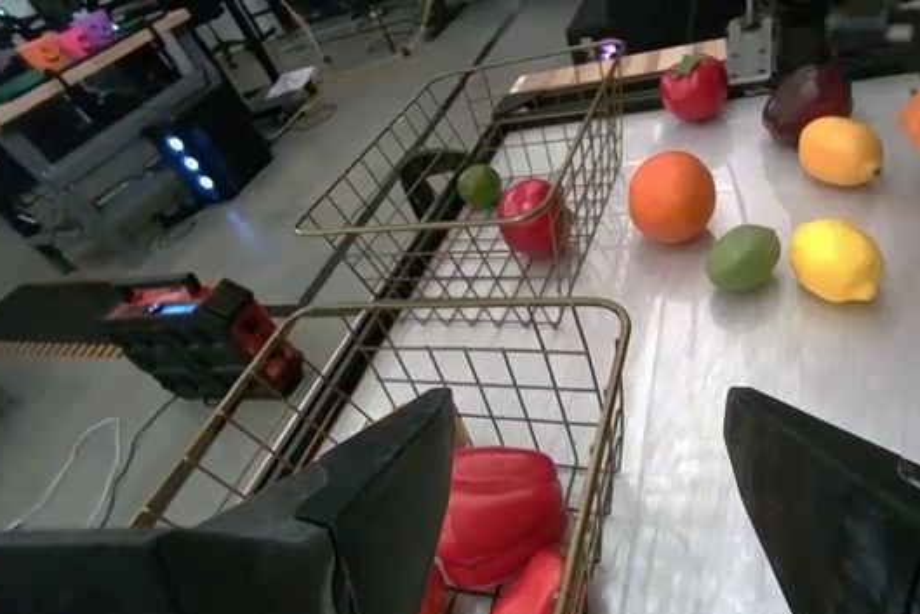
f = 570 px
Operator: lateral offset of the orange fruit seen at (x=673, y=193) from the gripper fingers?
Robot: 9.7 cm to the right.
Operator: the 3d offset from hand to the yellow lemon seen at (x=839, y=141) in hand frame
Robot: 23.2 cm to the right, then 3.6 cm up, then 37.7 cm forward.
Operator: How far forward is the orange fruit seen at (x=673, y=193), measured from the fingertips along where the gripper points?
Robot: 35.7 cm.
